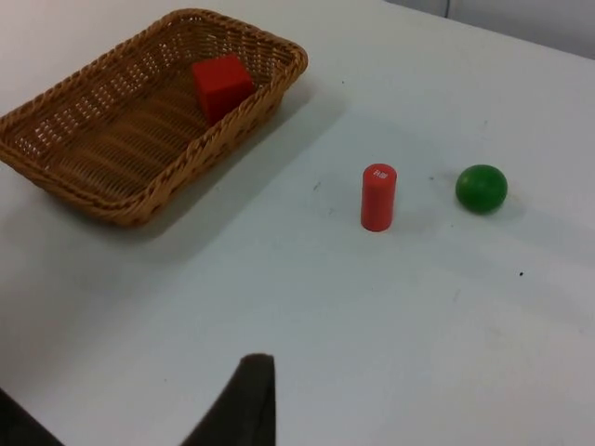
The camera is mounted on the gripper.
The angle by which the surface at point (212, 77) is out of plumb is 89°.
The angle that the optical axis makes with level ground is 47°.
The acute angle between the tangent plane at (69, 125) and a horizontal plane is 72°.
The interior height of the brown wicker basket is 0.053 meters.
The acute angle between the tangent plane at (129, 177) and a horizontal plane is 0°.
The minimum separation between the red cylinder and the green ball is 0.062 meters.
